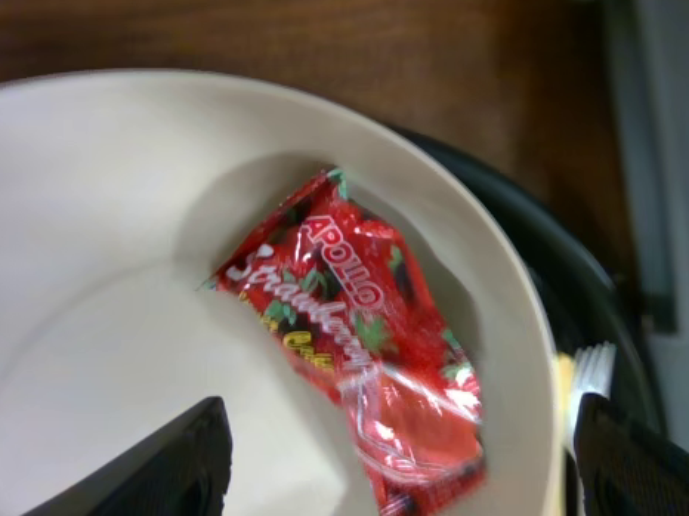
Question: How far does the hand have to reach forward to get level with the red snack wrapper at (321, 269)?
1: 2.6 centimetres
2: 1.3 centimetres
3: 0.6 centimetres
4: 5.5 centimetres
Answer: 4

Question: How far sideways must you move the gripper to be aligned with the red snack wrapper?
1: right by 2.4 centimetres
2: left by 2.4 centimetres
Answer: 2

